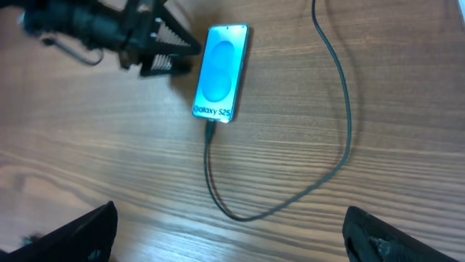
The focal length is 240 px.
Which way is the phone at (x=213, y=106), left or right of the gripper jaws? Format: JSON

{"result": "left"}

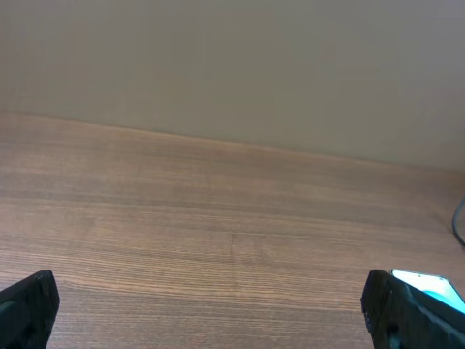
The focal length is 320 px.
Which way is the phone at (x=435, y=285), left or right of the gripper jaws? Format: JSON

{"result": "right"}

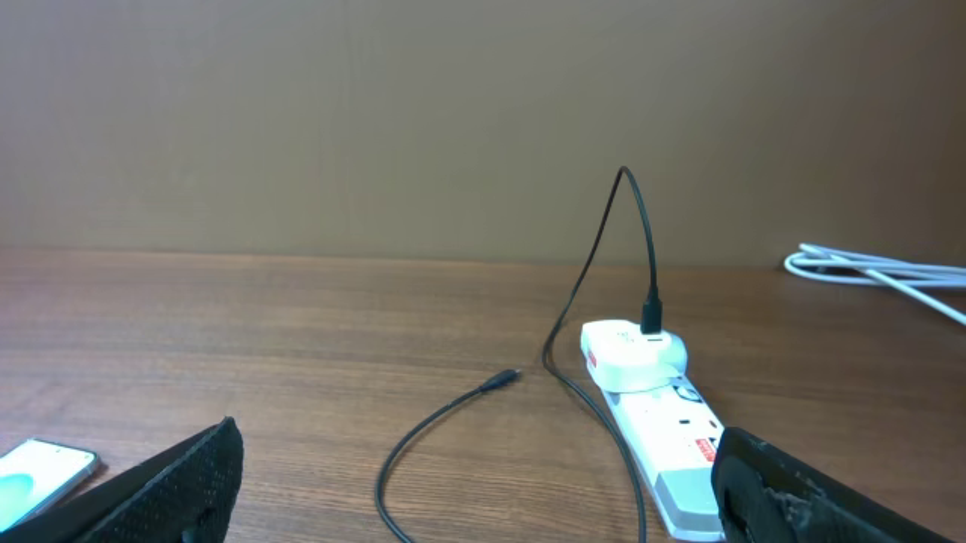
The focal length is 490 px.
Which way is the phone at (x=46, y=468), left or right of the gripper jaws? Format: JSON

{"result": "left"}

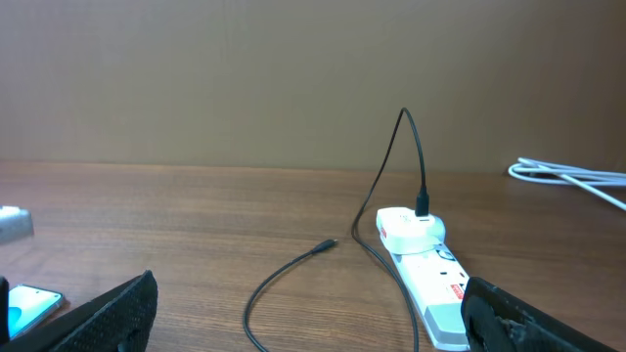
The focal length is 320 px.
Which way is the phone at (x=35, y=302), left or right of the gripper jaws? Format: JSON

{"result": "left"}

